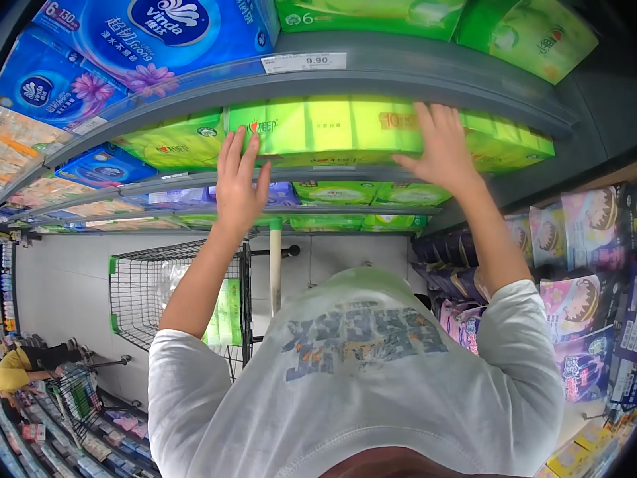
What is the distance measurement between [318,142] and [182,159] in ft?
1.290

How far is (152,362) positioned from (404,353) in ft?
1.076

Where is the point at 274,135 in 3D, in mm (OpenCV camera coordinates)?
(-65, -154, 339)

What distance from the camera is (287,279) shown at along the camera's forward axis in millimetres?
1383

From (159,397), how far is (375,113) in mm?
481

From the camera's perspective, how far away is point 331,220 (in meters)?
1.186

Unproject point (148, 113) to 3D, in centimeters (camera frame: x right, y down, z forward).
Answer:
(-30.3, -22.8, 31.9)

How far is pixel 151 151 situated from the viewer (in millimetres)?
460

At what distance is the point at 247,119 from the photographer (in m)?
0.336

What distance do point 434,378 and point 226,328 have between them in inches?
32.37

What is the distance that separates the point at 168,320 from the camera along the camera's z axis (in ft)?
0.985

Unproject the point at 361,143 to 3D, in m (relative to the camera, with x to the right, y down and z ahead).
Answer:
(0.064, -0.139, 0.334)

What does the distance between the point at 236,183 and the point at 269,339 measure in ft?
0.730

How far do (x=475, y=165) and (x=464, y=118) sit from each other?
17.1 cm

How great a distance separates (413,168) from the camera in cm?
33.9

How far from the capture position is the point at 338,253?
4.981 ft

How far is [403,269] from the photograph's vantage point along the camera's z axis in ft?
4.737

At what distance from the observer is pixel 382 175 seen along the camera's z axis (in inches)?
24.81
